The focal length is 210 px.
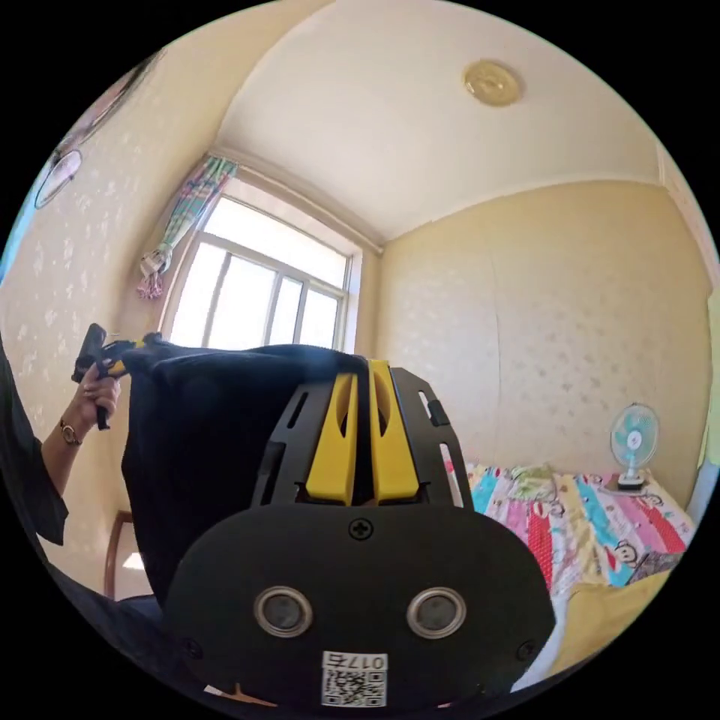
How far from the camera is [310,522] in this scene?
1.79 inches

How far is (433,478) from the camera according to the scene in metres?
0.062

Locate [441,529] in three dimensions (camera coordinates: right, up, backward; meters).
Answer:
(0.021, -0.042, -0.043)

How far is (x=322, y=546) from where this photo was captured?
0.133ft

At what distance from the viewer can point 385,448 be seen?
0.237ft

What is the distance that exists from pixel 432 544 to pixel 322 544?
27 millimetres

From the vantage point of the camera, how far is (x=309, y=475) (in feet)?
0.210

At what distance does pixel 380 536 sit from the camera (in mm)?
43

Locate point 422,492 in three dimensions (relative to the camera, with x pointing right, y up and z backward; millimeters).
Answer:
(20, -40, -60)

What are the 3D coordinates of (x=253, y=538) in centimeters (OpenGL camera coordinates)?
(-2.8, -4.4, -4.0)

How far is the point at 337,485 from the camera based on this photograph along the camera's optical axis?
0.201 ft

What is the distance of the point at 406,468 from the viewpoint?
0.215 feet

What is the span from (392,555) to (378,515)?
0.037 ft

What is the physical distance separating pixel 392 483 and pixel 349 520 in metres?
0.021

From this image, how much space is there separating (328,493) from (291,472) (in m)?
0.015

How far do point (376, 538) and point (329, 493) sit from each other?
0.022 meters

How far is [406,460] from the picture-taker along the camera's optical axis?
0.223 feet
